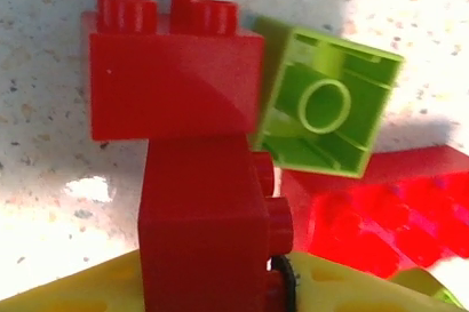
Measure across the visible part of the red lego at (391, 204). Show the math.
Actual size ≈ 3.5 cm
Edges: (382, 153), (403, 268)
Size in pixels = √((403 − 382)² + (268 − 153)²) = 117 px
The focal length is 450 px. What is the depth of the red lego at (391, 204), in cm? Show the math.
Depth = focal length × actual size / size in pixels = 450 × 3.5 / 117 = 13.5 cm
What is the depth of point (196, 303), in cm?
6.7
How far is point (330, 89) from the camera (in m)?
0.105
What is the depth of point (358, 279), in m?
0.075
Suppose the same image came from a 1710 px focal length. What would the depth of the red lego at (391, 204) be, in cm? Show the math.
Depth = focal length × actual size / size in pixels = 1710 × 3.5 / 117 = 51.2 cm
